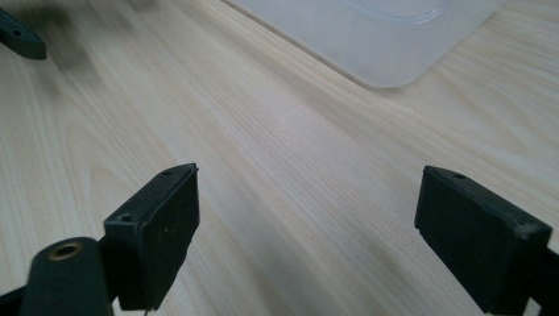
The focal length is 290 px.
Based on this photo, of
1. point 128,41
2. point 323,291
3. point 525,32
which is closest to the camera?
point 323,291

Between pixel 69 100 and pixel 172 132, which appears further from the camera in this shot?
pixel 69 100

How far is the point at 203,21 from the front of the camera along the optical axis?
21.8 cm

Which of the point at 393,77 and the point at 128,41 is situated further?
the point at 128,41

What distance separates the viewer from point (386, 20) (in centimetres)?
12.1

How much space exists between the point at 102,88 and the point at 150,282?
174 millimetres

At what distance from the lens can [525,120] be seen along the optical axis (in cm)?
14.5

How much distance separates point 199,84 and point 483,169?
0.163 metres

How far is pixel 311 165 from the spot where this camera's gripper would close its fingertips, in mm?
34

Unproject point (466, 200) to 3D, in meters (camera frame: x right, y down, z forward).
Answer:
(0.049, 0.011, 0.075)

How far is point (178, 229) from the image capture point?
0.077 metres

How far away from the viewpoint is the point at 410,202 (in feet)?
0.426

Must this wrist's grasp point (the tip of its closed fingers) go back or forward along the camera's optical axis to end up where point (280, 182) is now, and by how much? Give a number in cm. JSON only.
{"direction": "forward", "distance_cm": 2.9}

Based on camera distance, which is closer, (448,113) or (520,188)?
(520,188)

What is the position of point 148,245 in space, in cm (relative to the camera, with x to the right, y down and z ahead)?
(-2.8, 1.9, 6.1)

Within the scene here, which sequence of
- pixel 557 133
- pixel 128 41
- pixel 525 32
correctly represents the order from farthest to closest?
pixel 128 41 > pixel 525 32 > pixel 557 133

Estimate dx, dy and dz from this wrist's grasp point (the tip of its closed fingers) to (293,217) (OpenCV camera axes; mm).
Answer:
(-2, 19, 19)

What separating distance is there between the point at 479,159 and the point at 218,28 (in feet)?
0.615

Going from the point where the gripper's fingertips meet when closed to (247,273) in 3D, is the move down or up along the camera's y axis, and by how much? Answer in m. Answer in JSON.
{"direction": "down", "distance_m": 0.040}

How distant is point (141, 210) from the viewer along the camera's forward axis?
6.4cm

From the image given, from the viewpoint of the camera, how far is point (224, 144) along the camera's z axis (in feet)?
0.515

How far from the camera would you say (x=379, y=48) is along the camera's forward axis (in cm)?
13.7

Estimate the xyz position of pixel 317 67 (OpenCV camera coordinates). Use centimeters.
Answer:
(2.4, -5.7, 18.0)

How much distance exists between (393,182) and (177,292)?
0.356 feet

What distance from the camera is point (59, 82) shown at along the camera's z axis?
0.653 feet

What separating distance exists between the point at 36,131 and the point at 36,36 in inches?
2.36

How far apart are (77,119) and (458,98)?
0.745 ft
